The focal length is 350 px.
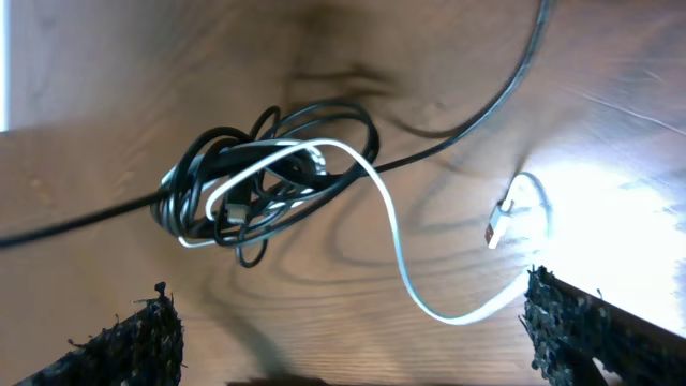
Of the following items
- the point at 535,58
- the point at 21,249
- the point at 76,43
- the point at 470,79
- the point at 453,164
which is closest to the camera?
the point at 535,58

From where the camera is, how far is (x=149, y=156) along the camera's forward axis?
1.521ft

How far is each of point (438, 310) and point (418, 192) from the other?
105 millimetres

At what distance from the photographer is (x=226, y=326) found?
536 mm

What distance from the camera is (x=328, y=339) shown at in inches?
15.45

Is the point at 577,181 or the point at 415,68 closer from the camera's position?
the point at 577,181

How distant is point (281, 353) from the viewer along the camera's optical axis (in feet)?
1.54

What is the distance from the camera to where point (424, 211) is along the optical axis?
257mm

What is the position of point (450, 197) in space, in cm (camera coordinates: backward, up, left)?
(-24.1, -0.4, -7.7)

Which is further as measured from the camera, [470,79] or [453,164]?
[453,164]

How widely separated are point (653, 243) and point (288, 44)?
0.26 metres

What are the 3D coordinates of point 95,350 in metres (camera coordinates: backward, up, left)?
(-0.067, -0.031, 0.048)

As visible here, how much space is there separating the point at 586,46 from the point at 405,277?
200 mm

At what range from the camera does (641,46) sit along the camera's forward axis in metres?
0.16

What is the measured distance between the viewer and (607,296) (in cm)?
20.7

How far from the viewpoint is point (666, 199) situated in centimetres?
17.4

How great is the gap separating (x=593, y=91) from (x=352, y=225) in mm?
193
